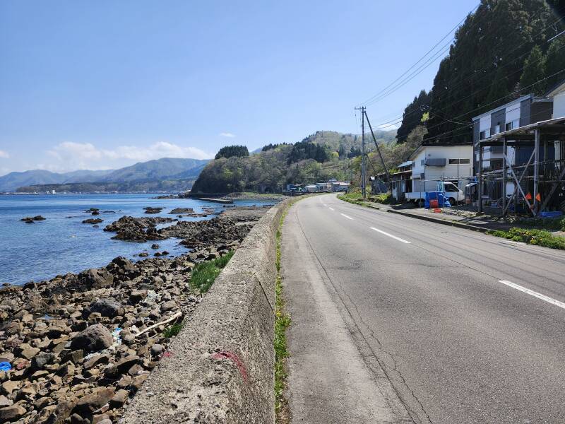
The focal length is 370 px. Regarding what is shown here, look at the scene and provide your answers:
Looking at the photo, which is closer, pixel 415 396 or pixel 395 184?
pixel 415 396

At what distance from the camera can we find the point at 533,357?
3.58 metres

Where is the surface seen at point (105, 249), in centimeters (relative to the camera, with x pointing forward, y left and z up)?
(2317, 1108, -232)

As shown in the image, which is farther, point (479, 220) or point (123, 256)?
point (123, 256)

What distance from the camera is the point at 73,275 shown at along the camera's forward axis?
1433 cm

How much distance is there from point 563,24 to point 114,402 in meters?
48.4

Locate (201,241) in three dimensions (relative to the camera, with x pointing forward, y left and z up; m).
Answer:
(23.72, 5.18, -1.88)

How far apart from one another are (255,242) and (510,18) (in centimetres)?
5024

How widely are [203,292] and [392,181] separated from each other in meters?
34.4

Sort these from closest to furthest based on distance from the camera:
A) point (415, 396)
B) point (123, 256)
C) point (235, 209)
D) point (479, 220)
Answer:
point (415, 396) → point (479, 220) → point (123, 256) → point (235, 209)

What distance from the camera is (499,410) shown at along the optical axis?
278cm

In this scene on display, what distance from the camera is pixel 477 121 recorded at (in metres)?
30.0

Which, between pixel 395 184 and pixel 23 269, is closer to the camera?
pixel 23 269

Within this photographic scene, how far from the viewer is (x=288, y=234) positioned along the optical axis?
1473 centimetres

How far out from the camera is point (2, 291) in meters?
12.8

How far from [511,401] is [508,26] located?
52.7m

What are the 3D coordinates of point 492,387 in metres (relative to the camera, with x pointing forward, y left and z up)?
(3.09, -1.76, -1.47)

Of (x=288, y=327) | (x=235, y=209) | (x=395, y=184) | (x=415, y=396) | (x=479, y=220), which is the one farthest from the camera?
(x=235, y=209)

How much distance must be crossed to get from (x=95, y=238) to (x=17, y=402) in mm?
26126

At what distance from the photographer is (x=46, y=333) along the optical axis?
7426mm

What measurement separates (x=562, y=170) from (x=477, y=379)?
15.2 meters

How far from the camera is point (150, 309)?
27.9 feet

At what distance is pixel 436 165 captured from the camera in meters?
33.2
